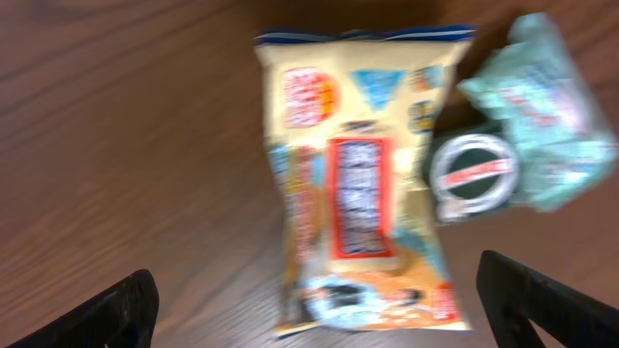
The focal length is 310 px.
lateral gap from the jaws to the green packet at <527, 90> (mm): right by 141
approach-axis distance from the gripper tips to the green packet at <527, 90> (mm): 132
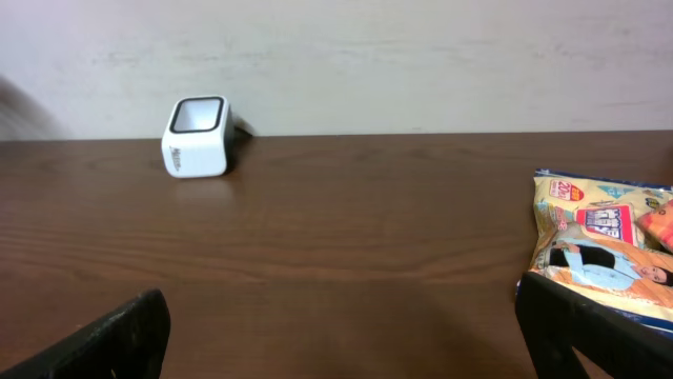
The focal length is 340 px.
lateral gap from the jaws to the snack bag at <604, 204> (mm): right by 278
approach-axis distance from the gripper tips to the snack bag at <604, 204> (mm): 240
